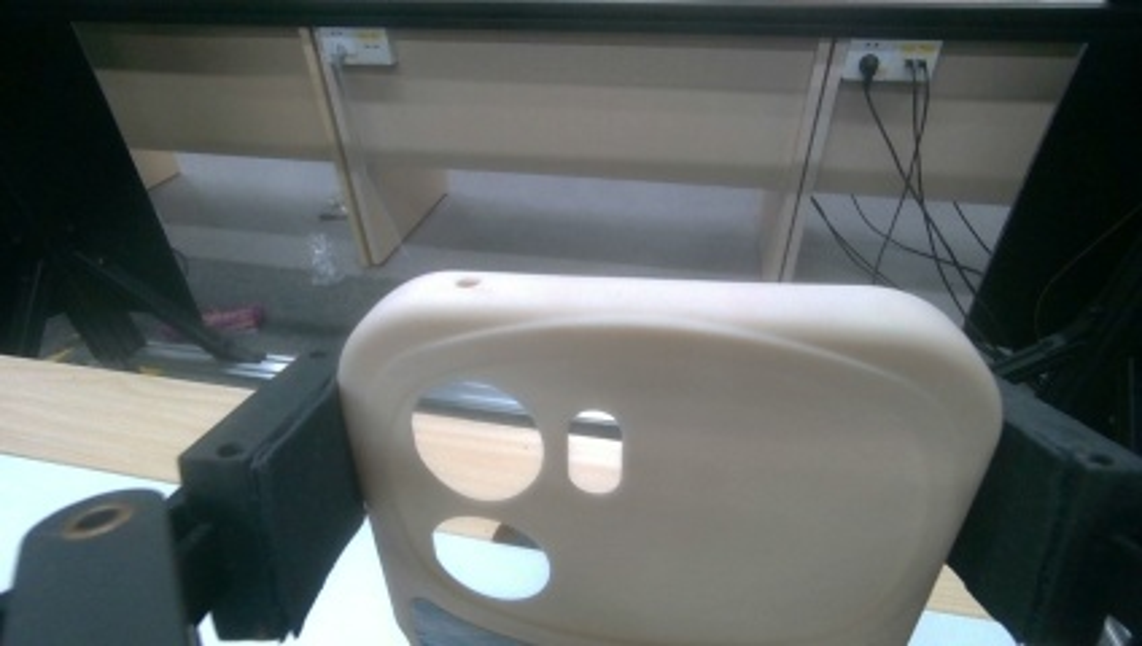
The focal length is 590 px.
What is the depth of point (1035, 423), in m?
0.07
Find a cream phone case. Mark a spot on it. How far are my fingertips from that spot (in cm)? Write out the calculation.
Where the fingertips would meet: pixel (617, 357), depth ≈ 11.2 cm
Cream phone case: pixel (752, 405), depth ≈ 6.8 cm
Forward = object depth − fingertip depth = 6.8 − 11.2 = -4.4 cm
Right of the fingertips ≈ 1.2 cm
Down from the fingertips ≈ 0.3 cm
Distance = √(forward² + right² + down²) = √((-4.4)² + 1.2² + 0.3²) = 4.6 cm
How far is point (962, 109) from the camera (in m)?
1.23
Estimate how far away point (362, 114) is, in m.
1.51
